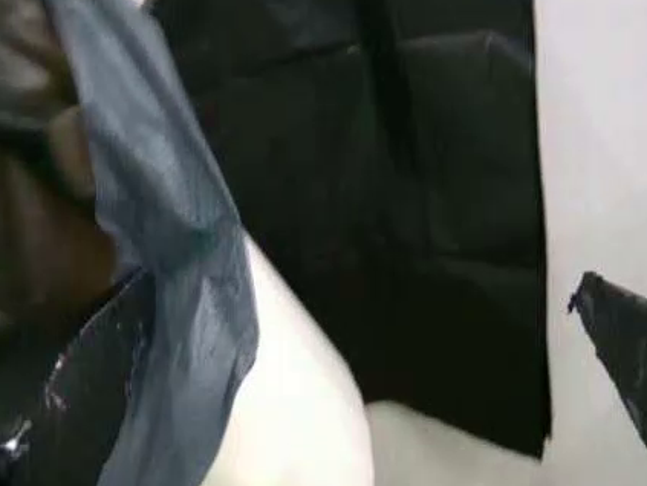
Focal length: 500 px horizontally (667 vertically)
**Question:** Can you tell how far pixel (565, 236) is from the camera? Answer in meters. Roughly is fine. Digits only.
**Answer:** 0.39

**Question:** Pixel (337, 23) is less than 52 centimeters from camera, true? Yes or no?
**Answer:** Yes

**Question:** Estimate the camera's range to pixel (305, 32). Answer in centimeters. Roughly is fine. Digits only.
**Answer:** 35

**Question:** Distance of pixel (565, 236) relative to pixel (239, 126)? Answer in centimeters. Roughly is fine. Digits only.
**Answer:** 26

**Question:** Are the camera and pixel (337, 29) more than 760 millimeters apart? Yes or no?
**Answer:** No

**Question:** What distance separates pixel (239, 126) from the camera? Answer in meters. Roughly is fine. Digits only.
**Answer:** 0.37

